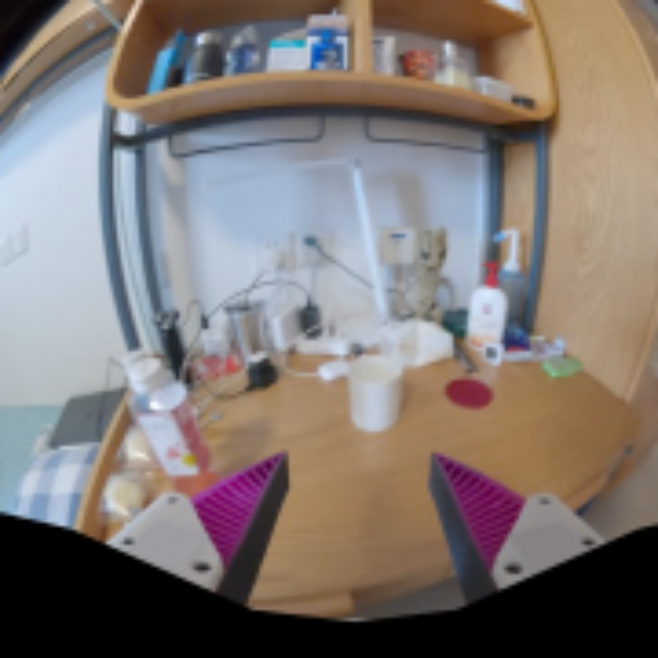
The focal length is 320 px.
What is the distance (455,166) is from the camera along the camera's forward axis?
2.243 feet

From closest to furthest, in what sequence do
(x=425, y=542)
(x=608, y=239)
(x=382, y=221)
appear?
(x=425, y=542) → (x=608, y=239) → (x=382, y=221)

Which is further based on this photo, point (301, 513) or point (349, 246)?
point (349, 246)

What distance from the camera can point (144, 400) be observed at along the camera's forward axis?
0.268m

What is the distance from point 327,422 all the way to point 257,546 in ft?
1.282

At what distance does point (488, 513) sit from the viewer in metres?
0.088

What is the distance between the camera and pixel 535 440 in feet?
1.240

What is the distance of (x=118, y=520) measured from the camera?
273mm

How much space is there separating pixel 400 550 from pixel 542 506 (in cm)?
25.1

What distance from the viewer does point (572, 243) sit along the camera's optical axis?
0.500 meters

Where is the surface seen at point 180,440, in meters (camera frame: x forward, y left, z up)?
(0.284, 0.151, -0.111)

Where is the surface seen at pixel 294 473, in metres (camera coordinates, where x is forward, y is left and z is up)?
(0.385, 0.048, -0.186)

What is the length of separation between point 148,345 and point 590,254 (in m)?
1.000

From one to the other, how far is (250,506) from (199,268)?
657mm

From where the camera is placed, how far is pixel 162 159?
558mm

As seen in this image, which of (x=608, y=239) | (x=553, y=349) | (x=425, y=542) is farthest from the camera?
(x=553, y=349)

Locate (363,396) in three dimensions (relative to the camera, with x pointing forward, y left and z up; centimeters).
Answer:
(42.7, -4.6, -9.2)

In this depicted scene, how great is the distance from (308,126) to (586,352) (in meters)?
0.765

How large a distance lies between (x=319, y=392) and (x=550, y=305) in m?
0.540

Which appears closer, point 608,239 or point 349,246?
point 608,239

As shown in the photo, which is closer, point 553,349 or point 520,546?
point 520,546

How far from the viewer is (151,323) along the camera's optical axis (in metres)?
0.671

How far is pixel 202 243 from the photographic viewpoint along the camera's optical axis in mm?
652
